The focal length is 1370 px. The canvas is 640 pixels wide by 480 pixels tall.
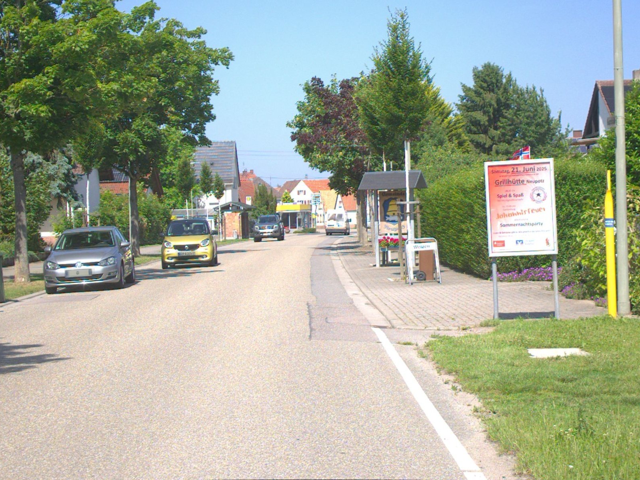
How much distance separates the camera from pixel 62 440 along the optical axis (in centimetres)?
941

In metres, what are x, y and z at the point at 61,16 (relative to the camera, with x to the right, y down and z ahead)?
(-6.84, -5.86, 36.08)

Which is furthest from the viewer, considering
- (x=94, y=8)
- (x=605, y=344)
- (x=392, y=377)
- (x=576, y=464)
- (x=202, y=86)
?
(x=202, y=86)

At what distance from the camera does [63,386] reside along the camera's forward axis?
1251 cm

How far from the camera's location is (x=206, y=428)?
999 centimetres

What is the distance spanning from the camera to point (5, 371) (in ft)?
46.6

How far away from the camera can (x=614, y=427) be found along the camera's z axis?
374 inches

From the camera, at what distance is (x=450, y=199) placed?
3724 cm

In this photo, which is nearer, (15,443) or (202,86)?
(15,443)

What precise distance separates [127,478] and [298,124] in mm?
53554

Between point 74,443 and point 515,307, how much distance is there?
12.9 meters

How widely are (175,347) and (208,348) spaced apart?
1.29ft

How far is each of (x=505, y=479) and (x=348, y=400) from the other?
3544 mm

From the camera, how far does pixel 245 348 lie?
15.9 meters

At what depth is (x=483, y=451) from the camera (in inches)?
361

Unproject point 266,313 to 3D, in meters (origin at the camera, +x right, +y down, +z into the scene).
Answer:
(-0.84, 1.15, 21.61)

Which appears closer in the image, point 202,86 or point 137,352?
point 137,352

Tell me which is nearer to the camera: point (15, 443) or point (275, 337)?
point (15, 443)

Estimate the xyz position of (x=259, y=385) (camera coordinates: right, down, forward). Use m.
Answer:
(-0.55, 1.31, 12.50)

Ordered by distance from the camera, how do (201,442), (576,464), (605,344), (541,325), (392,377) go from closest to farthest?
(576,464) < (201,442) < (392,377) < (605,344) < (541,325)

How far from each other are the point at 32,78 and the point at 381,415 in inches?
1008

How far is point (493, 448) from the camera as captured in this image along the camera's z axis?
923 centimetres

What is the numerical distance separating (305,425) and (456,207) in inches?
1023
